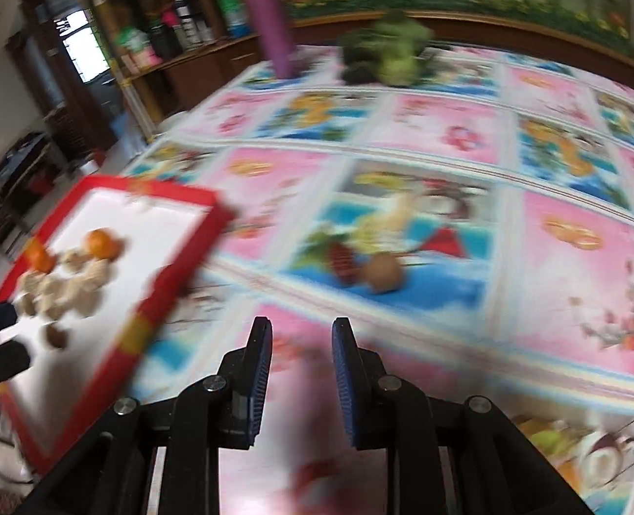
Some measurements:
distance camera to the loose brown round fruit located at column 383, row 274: 15.6 centimetres
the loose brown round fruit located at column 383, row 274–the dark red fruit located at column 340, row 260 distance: 2.8 centimetres
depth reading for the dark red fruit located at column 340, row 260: 17.3 centimetres
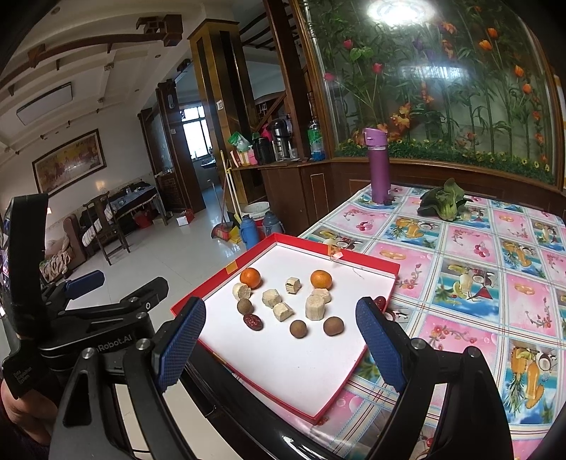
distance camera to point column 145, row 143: 385.9 centimetres
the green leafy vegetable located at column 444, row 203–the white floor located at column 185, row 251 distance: 238.2 centimetres
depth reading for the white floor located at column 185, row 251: 228.4 centimetres
